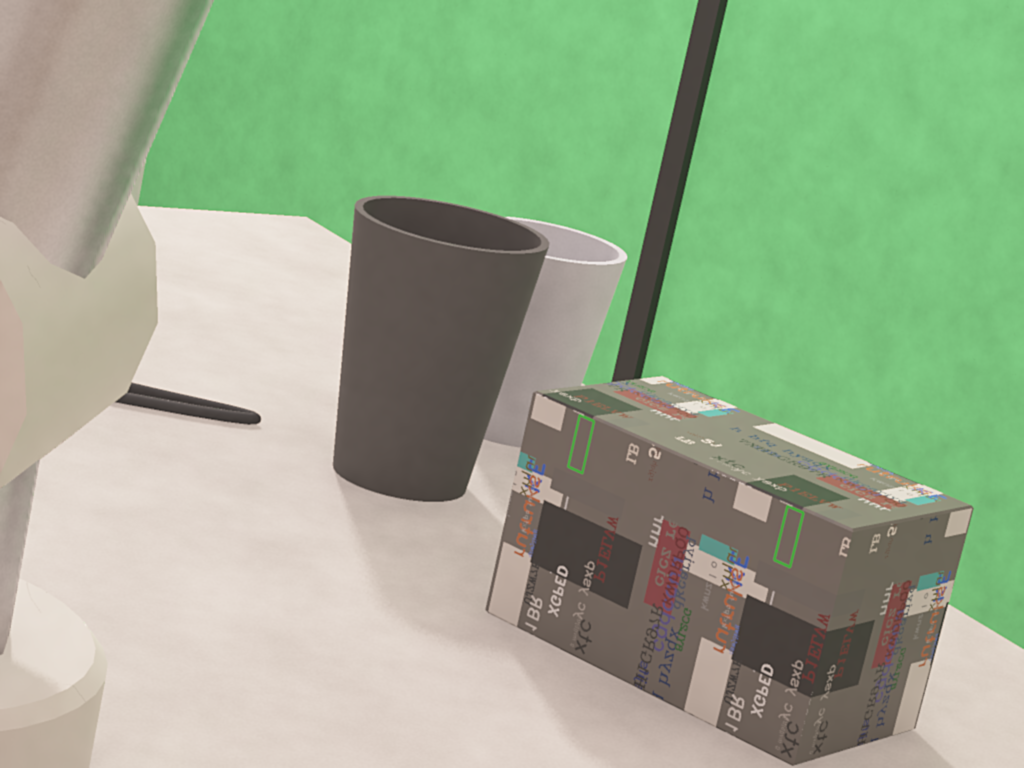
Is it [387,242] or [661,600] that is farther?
[387,242]

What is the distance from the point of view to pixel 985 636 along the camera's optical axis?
1065 millimetres

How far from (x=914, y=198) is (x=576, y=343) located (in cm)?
263.7

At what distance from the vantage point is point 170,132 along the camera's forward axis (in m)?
4.64

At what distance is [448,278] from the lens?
1044mm

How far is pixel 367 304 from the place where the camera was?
1060 millimetres

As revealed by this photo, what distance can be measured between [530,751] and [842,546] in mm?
114

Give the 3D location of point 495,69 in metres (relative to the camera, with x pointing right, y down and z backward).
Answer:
(-0.024, -0.455, -4.187)

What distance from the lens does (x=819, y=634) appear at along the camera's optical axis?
890 millimetres

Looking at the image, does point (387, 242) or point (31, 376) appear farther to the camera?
point (387, 242)

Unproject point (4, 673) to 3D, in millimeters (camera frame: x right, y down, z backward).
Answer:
(-132, 75, -752)

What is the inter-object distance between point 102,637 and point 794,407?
9.993 feet

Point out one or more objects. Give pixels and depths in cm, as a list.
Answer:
- cup (427, 341): 105.3 cm

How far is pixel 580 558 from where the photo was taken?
94.9cm

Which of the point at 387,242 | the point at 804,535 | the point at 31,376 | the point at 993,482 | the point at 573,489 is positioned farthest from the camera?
the point at 993,482

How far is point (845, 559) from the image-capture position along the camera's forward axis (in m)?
0.88

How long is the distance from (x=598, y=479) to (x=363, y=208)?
0.612 feet

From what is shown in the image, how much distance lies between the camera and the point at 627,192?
4.05 meters
